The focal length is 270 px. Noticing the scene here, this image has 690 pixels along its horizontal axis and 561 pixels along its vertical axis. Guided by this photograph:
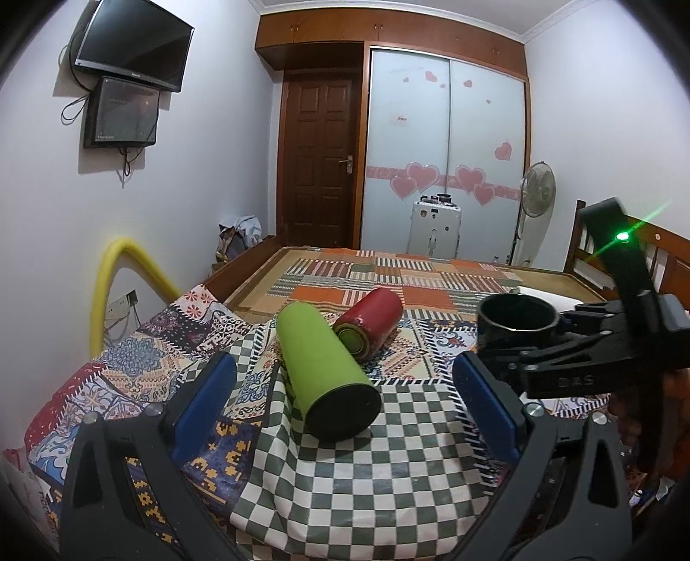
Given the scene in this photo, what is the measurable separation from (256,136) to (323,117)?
749mm

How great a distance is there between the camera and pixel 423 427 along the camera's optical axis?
0.208m

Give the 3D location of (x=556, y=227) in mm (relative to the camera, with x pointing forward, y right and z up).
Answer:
(1544, 1622, 389)

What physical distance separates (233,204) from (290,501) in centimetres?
220.3

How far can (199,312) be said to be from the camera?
1.907ft

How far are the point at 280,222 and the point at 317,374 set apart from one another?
9.383ft

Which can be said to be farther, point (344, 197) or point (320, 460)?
point (344, 197)

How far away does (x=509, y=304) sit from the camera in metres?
0.207

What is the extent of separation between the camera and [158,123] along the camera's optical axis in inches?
36.18

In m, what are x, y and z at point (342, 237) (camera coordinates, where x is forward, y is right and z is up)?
(2.857, -0.038, 0.444)

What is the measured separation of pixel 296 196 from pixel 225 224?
1.057 metres

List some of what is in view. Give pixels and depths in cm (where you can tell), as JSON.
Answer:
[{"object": "lime green bottle", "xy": [323, 376], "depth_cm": 19.3}, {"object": "yellow foam arch", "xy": [103, 288]}, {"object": "checked cloth", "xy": [366, 466], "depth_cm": 17.0}]

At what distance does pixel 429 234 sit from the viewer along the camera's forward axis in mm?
1817

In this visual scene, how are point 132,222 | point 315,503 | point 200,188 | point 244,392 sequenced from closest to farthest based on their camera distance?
1. point 315,503
2. point 244,392
3. point 132,222
4. point 200,188

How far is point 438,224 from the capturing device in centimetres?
177.3

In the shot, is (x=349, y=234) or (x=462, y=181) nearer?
(x=462, y=181)

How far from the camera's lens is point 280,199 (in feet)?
9.115

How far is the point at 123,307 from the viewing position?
0.893m
